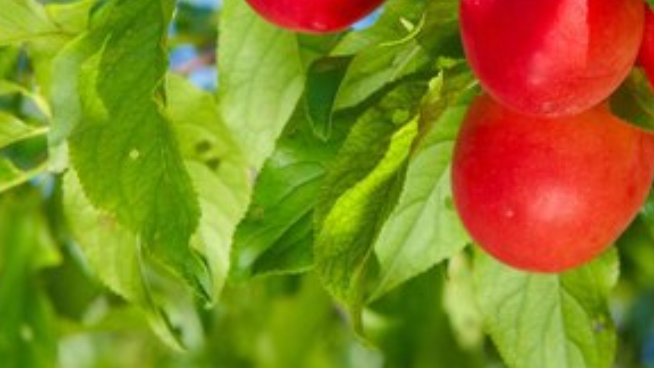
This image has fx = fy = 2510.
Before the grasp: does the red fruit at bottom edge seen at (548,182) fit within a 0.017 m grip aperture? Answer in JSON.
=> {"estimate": false}
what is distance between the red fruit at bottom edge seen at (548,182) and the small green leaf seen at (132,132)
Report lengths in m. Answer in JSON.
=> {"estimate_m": 0.074}
